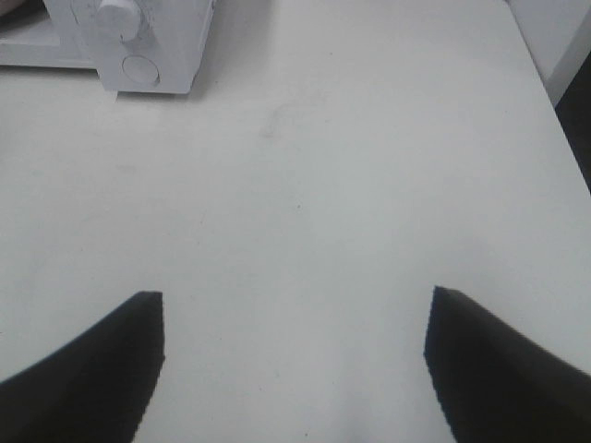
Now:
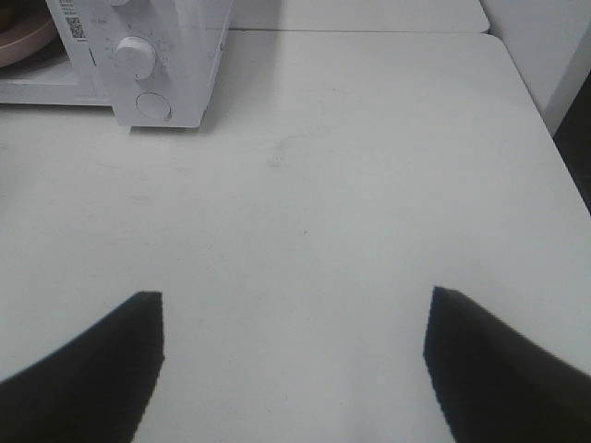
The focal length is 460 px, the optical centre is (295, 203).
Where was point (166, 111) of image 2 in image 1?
[154, 75]
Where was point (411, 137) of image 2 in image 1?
[410, 107]
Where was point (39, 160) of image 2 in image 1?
[21, 125]
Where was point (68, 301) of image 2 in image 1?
[55, 274]
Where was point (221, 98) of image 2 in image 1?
[212, 61]
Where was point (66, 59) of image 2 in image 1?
[47, 17]
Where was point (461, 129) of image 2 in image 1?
[462, 99]
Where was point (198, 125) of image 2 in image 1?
[187, 90]
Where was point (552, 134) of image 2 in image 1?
[555, 105]
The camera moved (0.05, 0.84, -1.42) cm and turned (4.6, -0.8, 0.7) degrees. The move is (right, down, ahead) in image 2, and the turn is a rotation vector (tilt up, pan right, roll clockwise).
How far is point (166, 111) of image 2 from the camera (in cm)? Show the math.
Match in image 1: (154, 75)
Lens distortion: small
Corrected for the turn = (154, 75) rotated by (-4.6, 0.8, -0.7) degrees = (162, 116)
Shift in y = 116 - 111 = 5 px, too small to triangulate
Estimated depth ≈ 50.5 cm
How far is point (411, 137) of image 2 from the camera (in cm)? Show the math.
Match in image 1: (410, 107)
Lens distortion: small
Corrected for the turn = (410, 107) rotated by (-4.6, 0.8, -0.7) degrees = (414, 143)
Shift in y = 143 - 137 = 6 px, too small to triangulate
Estimated depth ≈ 53.8 cm
